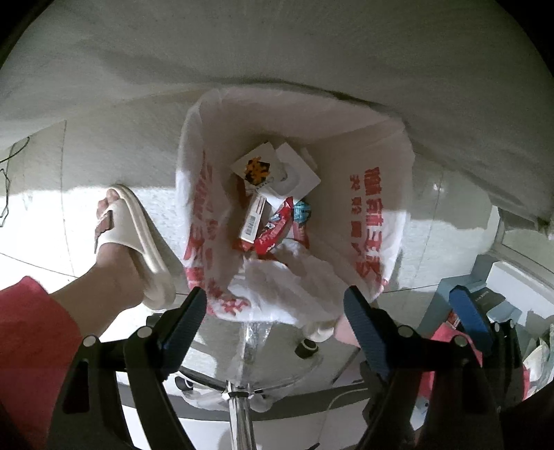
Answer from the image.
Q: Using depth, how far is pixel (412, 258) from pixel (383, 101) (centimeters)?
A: 53.9
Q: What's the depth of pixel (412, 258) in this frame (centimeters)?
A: 52.3
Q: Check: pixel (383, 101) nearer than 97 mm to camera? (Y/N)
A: N.
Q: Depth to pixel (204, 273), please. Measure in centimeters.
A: 20.0
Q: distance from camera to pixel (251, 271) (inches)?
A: 10.3
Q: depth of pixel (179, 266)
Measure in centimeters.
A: 40.8
